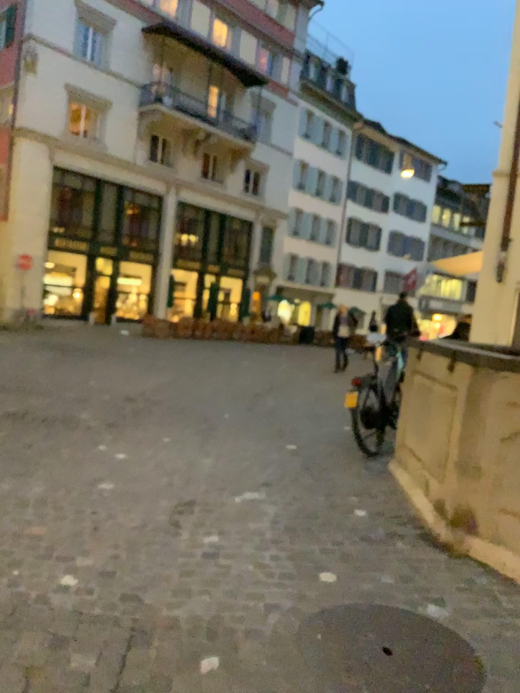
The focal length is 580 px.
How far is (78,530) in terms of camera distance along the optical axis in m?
3.13

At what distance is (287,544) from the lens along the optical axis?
3184mm

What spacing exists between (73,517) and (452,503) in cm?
218

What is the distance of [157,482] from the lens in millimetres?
4031

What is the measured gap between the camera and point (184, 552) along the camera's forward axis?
3.00 meters

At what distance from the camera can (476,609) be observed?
2.62 m

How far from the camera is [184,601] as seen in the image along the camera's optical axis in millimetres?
2541

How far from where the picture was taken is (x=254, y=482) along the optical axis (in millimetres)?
4203

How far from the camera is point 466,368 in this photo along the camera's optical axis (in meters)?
3.34

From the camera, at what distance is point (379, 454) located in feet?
16.2

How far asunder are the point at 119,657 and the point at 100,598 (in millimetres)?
404

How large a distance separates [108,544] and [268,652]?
1.14m

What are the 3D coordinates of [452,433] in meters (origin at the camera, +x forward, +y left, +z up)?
(3.47, -1.15, -0.56)

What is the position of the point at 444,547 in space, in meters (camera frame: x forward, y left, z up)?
(3.24, -1.03, -1.15)

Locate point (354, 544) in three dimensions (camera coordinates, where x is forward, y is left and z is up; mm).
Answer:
(3232, -531, -1138)

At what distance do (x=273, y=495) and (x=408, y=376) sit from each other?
137 cm
